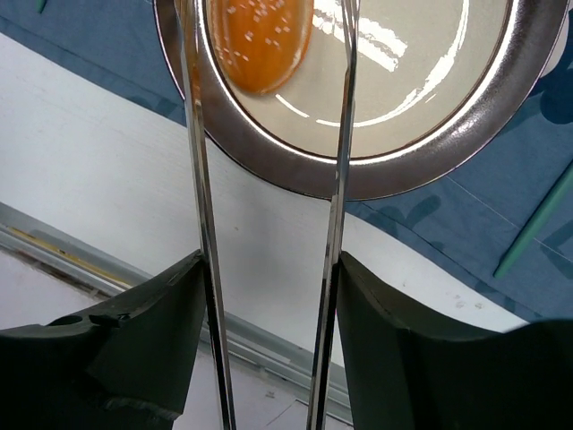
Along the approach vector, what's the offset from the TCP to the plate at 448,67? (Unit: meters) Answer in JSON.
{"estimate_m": 0.126}

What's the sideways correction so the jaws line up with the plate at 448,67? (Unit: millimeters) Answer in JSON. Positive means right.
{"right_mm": 105}

